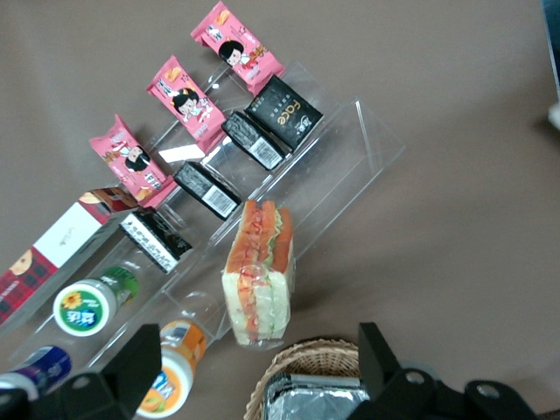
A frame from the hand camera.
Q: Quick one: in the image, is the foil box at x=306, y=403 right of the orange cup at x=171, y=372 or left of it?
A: Right.
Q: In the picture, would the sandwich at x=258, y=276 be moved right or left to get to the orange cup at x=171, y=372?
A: Left.
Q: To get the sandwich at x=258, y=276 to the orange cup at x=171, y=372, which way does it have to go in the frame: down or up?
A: Down.
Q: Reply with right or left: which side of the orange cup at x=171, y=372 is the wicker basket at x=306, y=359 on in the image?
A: Right.
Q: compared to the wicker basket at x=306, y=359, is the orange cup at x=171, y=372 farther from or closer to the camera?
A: Closer.
